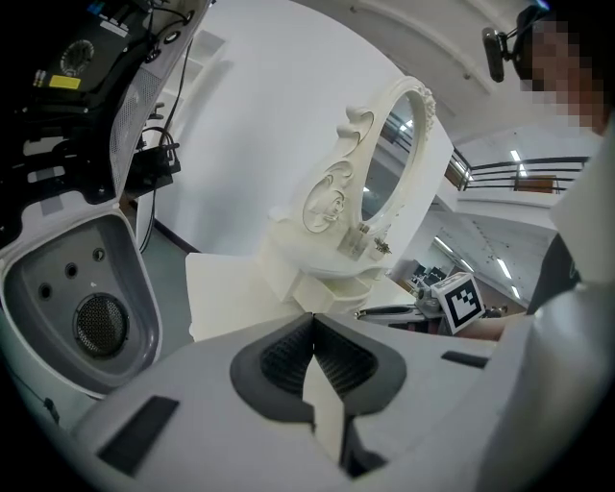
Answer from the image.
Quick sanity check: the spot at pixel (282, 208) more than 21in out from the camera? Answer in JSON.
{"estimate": false}
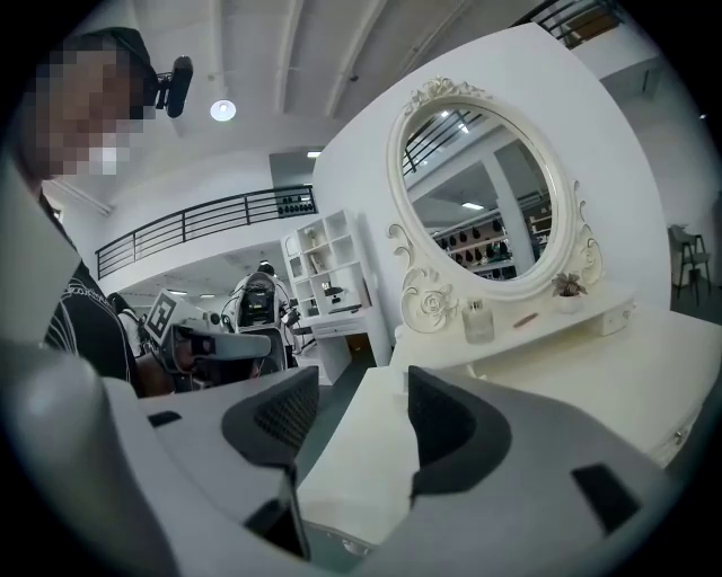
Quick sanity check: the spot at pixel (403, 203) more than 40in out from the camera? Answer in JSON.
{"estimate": false}
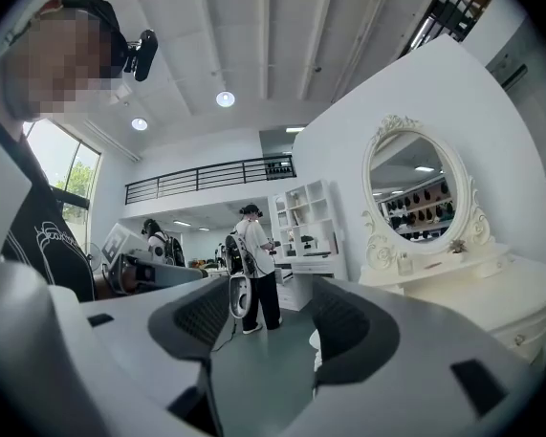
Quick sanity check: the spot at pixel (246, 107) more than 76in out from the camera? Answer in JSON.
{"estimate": true}
